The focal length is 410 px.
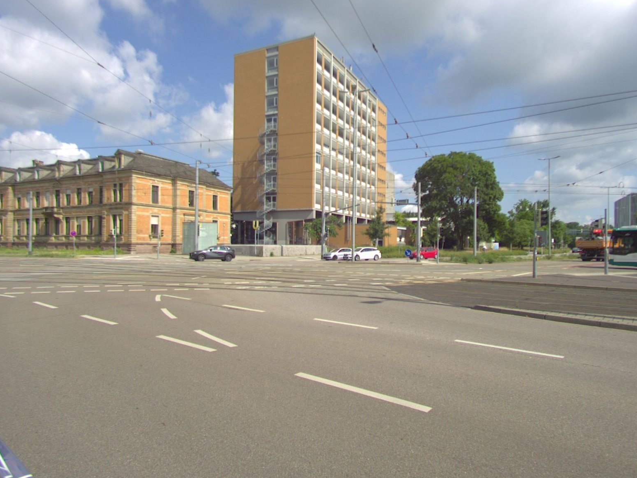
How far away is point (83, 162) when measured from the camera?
60.8 meters

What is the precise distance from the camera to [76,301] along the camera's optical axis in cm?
1063

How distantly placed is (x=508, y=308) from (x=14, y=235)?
261 ft

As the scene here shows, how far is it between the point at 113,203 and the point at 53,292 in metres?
47.5

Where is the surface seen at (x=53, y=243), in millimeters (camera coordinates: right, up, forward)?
(-40189, -722, 62314)

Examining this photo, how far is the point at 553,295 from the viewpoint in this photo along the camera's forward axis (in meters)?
13.4

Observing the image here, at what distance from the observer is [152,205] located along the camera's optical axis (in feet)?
186

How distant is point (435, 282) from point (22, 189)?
239 ft

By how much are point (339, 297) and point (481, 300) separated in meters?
4.18

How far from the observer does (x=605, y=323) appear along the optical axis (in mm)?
7968

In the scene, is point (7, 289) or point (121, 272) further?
point (121, 272)

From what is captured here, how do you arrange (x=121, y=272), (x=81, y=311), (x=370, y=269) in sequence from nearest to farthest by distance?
(x=81, y=311) < (x=121, y=272) < (x=370, y=269)

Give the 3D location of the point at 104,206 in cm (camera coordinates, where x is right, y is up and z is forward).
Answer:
(-2909, 435, 5588)

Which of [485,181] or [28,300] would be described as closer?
[28,300]

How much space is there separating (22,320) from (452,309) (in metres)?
9.29

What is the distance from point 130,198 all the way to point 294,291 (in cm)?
4678

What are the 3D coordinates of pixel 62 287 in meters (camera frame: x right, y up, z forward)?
(-9.00, -1.65, 14.40)

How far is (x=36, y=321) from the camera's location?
7.78 m

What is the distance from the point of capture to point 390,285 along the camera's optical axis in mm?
16609

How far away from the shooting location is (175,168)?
6269 cm

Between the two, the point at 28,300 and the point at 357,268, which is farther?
the point at 357,268

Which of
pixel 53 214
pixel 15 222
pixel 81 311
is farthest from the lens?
pixel 15 222

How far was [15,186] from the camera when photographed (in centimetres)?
6711
